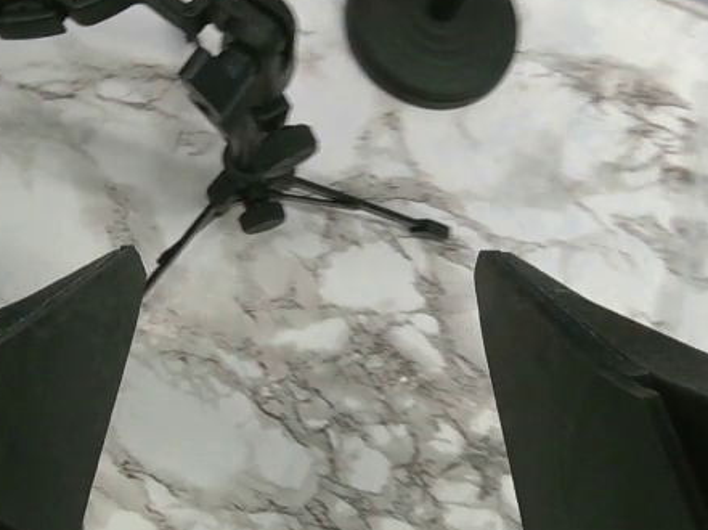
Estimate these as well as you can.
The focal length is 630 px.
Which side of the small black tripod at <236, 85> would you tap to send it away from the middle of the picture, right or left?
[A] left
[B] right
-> B
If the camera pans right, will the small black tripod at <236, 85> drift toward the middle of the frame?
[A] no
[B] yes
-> A
